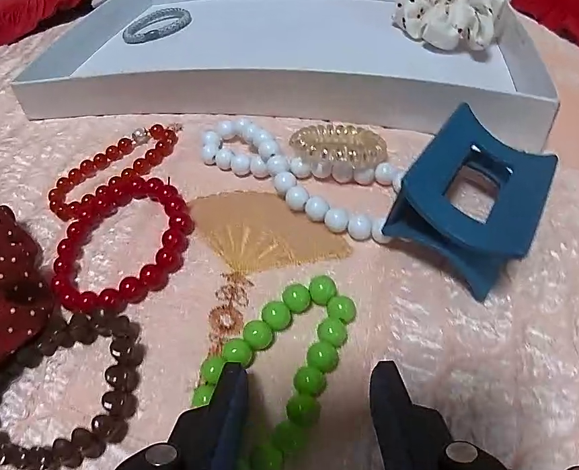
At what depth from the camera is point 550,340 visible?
12.4 centimetres

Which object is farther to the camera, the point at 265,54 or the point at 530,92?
the point at 265,54

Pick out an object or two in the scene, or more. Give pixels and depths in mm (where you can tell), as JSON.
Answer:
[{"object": "gold coil tie", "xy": [337, 143]}, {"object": "grey bangle", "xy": [157, 25]}, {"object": "cream scrunchie", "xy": [448, 5], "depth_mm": 240}, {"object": "white tray", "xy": [297, 99], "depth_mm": 202}, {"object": "brown bead bracelet", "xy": [69, 398]}, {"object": "white bead strand", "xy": [297, 187]}]

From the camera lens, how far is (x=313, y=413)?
0.116 m

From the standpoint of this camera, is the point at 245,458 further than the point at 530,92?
No

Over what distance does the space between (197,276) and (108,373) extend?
0.049 m

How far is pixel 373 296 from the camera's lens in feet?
0.468

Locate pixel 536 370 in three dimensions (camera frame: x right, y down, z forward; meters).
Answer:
(0.084, 0.045, 0.118)

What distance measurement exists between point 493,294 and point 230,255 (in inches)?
3.96

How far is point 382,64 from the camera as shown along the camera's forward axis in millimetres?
245

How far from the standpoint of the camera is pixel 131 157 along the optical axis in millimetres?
205

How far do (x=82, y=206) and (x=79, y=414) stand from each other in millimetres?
98

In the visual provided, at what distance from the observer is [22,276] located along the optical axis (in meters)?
0.135

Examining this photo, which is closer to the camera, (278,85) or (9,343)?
(9,343)

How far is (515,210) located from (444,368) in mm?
59

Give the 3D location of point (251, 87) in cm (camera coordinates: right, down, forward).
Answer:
(-1.9, -7.5, 20.1)

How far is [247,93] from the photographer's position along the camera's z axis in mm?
205

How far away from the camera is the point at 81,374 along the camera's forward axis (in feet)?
0.421
